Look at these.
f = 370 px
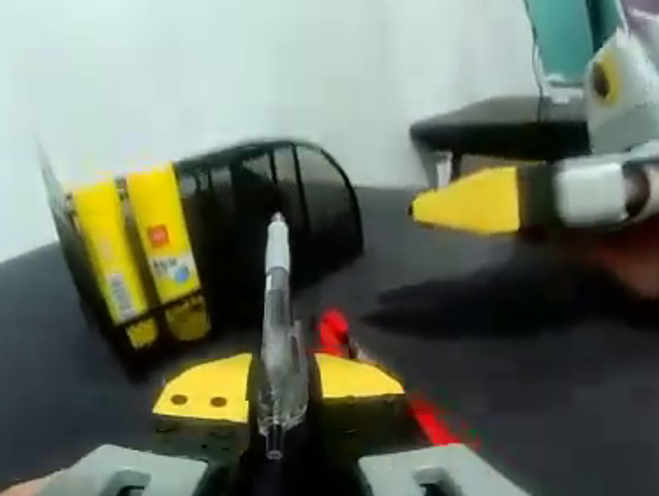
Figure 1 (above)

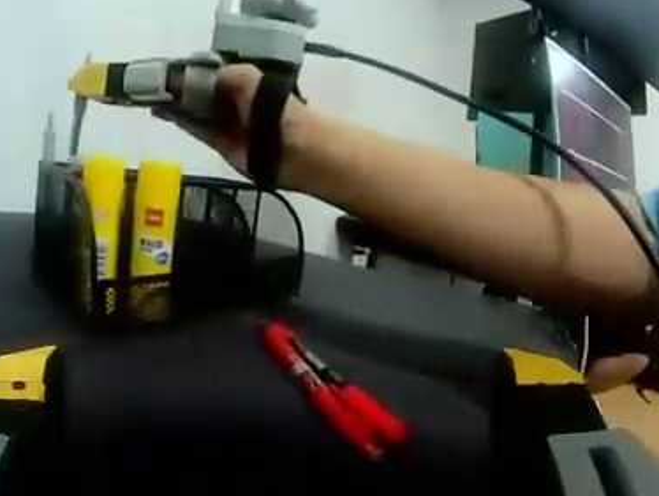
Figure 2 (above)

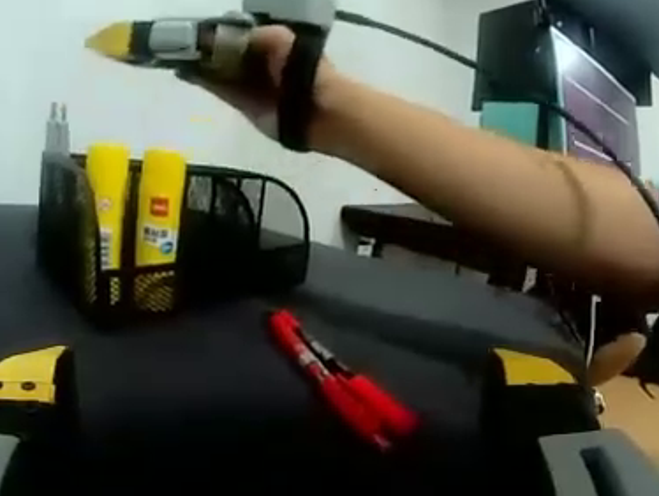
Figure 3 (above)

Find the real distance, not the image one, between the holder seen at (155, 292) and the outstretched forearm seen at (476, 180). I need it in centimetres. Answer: around 22.0 centimetres
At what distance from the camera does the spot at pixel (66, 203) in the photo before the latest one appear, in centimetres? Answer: around 20.7 centimetres
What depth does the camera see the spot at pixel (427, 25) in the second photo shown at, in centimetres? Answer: around 143.6 centimetres
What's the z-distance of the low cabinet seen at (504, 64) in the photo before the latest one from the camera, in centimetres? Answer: around 92.8 centimetres
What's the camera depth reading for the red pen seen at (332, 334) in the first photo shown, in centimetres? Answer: around 21.7 centimetres
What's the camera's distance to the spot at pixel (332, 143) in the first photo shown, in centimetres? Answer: around 83.3 centimetres
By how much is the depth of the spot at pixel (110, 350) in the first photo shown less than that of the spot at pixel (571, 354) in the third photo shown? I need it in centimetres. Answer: 4.1 centimetres
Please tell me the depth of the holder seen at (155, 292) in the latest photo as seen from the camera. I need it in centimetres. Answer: around 23.2 centimetres
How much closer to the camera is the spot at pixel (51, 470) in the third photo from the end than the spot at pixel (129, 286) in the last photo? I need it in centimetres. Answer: 9.5 centimetres
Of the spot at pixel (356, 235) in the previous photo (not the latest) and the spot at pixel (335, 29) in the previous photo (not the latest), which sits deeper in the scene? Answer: the spot at pixel (356, 235) in the previous photo (not the latest)
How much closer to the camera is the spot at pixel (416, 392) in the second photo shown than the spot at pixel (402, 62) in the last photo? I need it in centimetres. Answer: 105.8 centimetres
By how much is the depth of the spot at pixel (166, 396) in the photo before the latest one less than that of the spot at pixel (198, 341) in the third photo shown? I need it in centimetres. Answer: 5.2 centimetres
